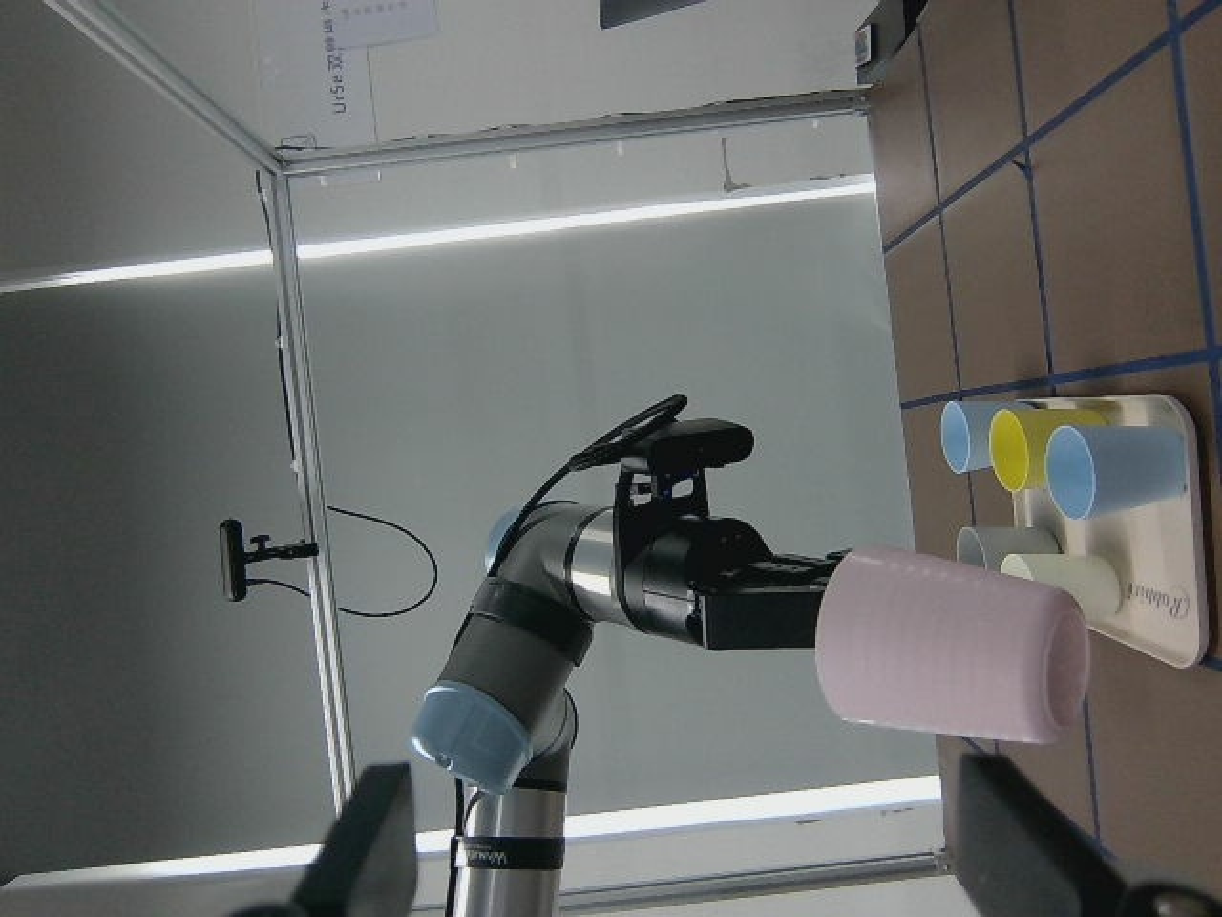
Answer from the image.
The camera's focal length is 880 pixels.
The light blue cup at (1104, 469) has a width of 6.6 centimetres.
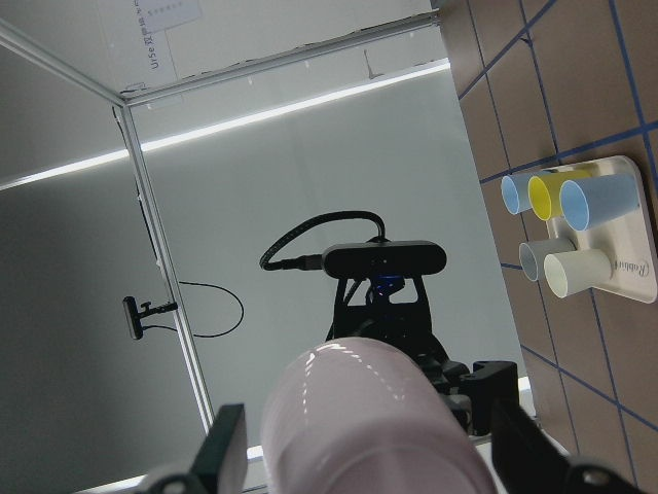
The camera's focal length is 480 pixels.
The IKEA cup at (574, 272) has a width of 6.6 centimetres.
